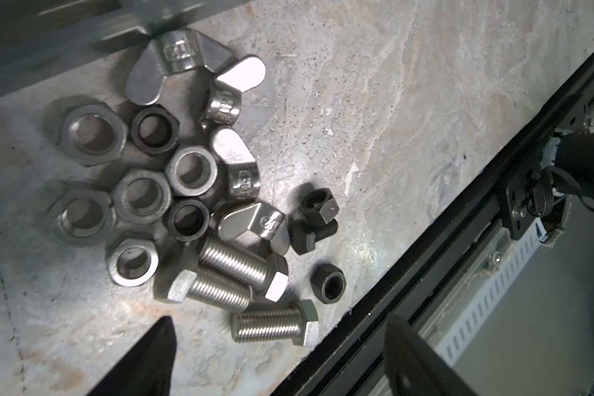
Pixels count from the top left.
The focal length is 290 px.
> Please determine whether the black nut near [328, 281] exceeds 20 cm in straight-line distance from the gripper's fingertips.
no
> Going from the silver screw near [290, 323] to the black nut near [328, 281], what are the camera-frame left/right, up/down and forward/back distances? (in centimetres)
right: 3 cm, up: 1 cm and forward: 3 cm
